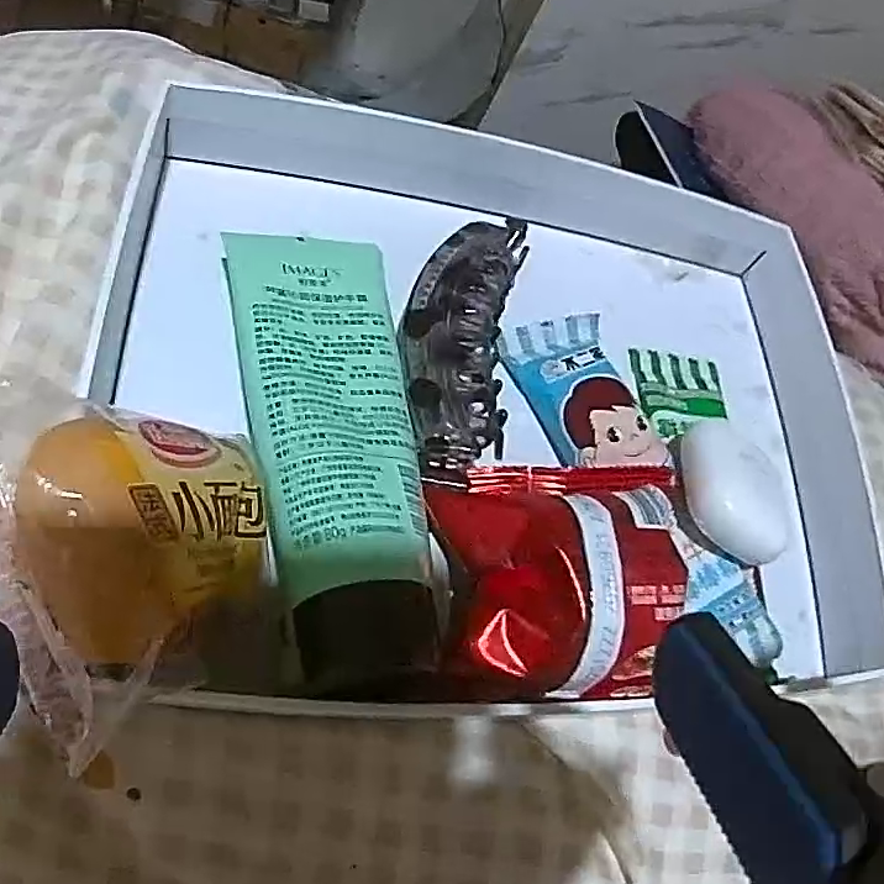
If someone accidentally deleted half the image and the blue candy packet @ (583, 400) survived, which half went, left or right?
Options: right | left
left
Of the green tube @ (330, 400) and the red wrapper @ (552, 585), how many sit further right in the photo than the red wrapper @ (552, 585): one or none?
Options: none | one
none
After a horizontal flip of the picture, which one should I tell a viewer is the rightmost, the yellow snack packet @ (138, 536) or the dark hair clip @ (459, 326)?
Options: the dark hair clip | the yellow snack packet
the yellow snack packet
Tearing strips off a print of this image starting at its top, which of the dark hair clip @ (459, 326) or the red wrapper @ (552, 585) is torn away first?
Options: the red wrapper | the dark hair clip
the dark hair clip
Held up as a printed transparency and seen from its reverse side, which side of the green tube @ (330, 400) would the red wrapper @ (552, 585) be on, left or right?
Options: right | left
left
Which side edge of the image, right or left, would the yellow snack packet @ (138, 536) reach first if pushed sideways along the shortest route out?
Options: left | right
left
